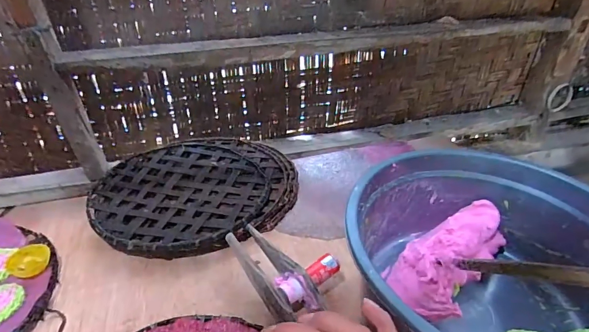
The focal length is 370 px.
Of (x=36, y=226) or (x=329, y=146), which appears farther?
(x=329, y=146)

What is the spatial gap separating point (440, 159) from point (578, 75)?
94.6cm

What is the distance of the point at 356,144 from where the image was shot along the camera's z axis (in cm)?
101.3

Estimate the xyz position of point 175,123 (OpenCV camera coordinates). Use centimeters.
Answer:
(-31.4, -11.3, 97.3)

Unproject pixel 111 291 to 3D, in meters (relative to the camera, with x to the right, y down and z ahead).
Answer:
(-0.294, 0.202, 0.595)

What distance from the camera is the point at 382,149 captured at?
0.952m

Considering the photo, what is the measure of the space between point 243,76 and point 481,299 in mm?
723

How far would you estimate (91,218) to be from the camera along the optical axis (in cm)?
69.6

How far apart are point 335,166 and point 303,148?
15.5cm

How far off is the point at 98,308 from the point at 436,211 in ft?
1.977

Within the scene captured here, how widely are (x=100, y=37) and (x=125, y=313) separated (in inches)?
24.61

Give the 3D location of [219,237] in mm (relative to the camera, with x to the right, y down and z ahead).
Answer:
(-133, 127, 653)

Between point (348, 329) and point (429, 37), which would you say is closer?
point (348, 329)

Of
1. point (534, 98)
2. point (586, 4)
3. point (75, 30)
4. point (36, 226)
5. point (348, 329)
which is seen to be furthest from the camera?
point (534, 98)

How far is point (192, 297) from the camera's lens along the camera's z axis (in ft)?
1.936

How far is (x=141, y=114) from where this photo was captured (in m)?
0.944

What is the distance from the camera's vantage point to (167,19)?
0.877m

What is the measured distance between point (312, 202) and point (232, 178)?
18.4 centimetres

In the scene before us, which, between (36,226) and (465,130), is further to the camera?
(465,130)

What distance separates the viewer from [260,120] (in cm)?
102.6

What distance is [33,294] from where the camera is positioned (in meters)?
0.577

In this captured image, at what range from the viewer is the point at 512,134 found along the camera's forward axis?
1.298m

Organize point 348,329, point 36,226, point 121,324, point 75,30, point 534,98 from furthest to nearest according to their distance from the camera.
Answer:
point 534,98
point 75,30
point 36,226
point 121,324
point 348,329
